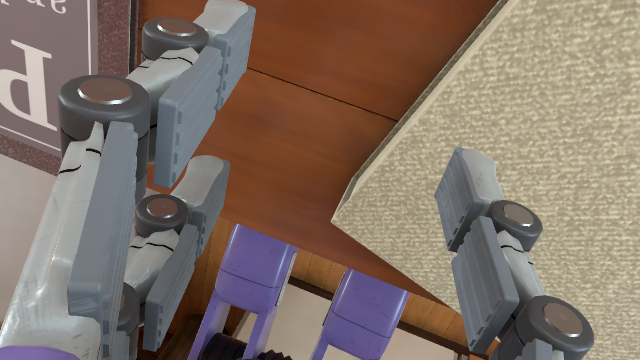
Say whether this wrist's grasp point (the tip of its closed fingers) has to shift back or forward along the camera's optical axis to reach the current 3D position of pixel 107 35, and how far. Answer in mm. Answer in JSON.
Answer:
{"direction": "forward", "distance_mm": 159}

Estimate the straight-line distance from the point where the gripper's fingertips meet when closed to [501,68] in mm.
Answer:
107

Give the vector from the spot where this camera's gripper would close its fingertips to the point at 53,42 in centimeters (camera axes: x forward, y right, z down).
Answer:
(17.3, -17.7, -8.7)

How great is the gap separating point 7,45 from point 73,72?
0.165 feet

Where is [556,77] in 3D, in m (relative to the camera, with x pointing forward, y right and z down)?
(0.214, 0.099, -0.043)

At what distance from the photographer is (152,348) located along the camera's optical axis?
0.433 ft

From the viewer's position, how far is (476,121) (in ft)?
0.765

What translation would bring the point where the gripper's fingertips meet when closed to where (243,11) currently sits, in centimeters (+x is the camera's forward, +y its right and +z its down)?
(-1.5, -2.7, -4.4)

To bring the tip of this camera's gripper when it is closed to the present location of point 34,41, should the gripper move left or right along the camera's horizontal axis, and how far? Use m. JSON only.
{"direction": "left", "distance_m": 0.191}

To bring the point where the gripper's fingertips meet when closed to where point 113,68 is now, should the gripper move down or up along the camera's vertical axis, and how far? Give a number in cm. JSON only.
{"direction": "up", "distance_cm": 6.9}

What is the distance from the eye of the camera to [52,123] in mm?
363

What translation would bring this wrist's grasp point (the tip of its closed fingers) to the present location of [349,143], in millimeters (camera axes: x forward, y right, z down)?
(161, 12, -21)

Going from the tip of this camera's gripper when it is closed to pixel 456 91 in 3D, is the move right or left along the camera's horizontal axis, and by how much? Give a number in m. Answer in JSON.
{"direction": "right", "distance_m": 0.055}

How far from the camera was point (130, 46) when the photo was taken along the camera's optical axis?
0.323 m

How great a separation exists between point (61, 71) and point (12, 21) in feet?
0.137

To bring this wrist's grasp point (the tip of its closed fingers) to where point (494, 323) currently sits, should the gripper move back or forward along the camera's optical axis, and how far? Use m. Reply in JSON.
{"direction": "back", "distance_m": 0.038}

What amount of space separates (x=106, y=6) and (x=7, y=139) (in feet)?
0.505

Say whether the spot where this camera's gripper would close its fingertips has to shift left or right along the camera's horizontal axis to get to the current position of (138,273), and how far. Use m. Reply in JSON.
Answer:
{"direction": "left", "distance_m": 0.052}

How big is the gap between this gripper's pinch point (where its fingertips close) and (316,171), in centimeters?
17.8

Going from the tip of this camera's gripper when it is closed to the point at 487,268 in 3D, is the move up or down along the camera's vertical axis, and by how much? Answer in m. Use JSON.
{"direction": "down", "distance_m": 0.023}
